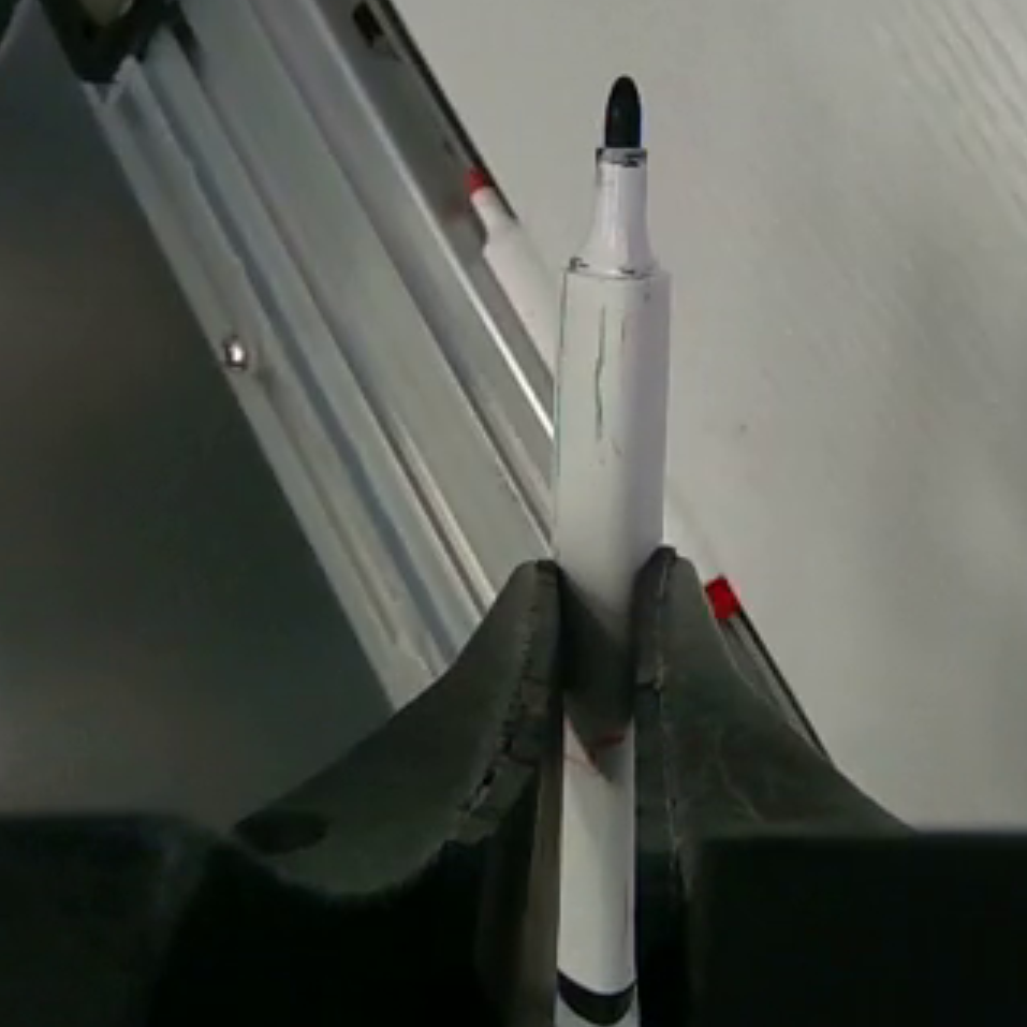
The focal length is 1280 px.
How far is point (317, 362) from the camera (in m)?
0.298
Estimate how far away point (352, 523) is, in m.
0.299
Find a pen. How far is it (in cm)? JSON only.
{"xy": [610, 378], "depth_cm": 13.6}
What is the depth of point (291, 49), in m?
0.286
